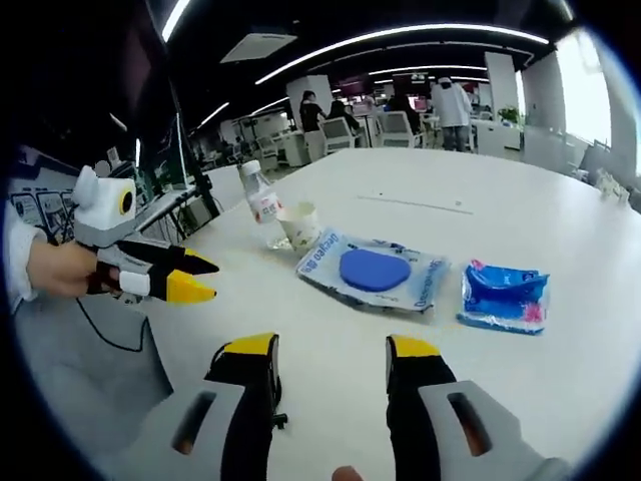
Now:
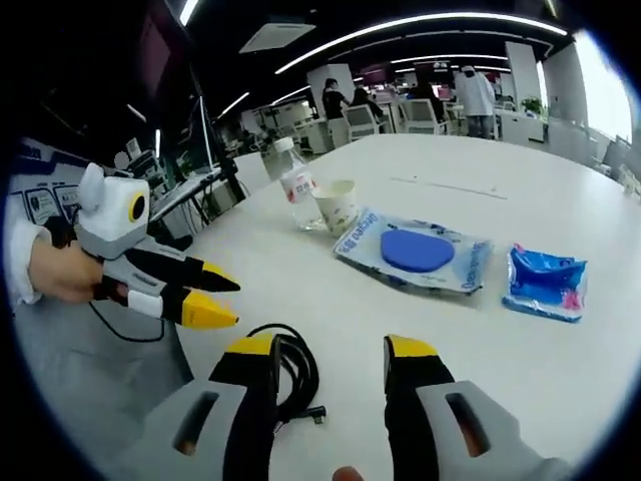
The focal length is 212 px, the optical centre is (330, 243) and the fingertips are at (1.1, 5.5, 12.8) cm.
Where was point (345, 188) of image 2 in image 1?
[306, 211]
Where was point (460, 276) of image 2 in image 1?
[413, 294]
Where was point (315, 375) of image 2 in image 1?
[279, 387]
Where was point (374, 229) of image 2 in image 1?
[335, 250]
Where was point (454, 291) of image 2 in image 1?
[406, 309]
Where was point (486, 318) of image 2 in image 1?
[439, 334]
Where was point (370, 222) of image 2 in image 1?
[331, 243]
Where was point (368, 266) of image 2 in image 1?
[326, 285]
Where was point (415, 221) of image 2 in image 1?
[374, 241]
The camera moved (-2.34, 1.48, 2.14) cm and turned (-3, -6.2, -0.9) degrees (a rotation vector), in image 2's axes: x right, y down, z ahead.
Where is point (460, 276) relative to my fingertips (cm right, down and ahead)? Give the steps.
Match in image 1: (413, 294)
Lens distortion: too large to triangulate
Estimated depth ~ 21.5 cm
Right of the camera ~ 15.5 cm
Down from the camera ~ 3.9 cm
Offset = (right, down, depth) - fingertips = (15.5, 3.9, 21.5) - (1.1, 5.5, 12.8) = (14.4, -1.6, 8.7) cm
Is that point where the fingertips would close? no
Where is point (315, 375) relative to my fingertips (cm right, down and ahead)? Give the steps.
Match in image 1: (279, 387)
Lens distortion: too large to triangulate
Estimated depth ~ 17.6 cm
Right of the camera ~ -1.5 cm
Down from the camera ~ 12.9 cm
Offset = (right, down, depth) - fingertips = (-1.5, 12.9, 17.6) - (1.1, 5.5, 12.8) = (-2.6, 7.4, 4.8) cm
Is that point where the fingertips would close? no
